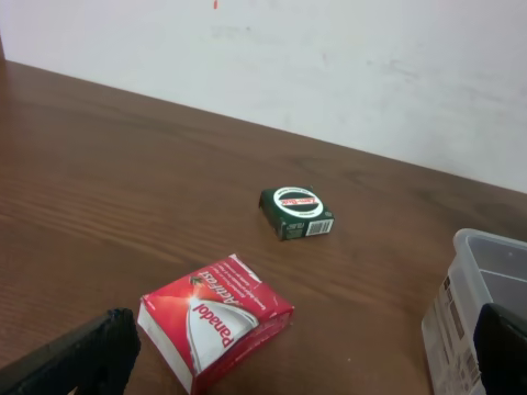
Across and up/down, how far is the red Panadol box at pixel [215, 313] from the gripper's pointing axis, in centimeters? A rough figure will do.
left 5 / down 10

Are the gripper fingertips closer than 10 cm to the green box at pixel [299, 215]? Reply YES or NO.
NO

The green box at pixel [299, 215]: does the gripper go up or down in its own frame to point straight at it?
down

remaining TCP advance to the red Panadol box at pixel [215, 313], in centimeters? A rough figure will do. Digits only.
11

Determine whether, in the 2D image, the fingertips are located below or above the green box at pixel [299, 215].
below

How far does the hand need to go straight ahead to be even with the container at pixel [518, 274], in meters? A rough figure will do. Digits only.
0.17

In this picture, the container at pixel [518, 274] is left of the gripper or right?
right

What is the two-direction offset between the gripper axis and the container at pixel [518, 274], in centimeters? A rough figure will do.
right 19 / down 12

